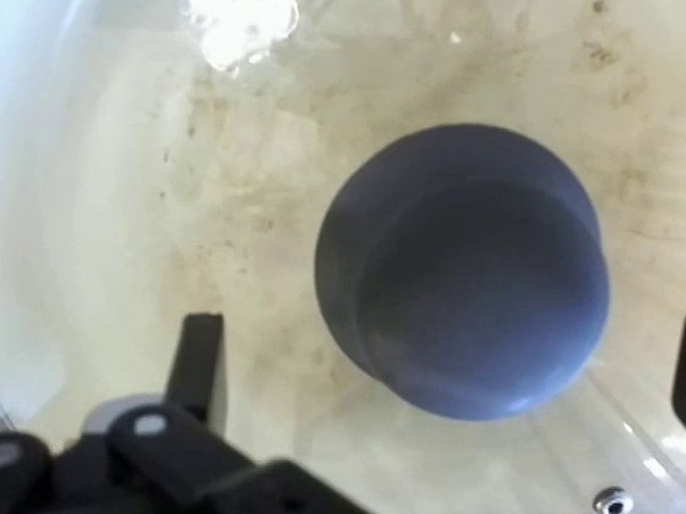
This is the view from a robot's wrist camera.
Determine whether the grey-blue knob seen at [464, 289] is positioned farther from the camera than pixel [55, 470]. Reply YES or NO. YES
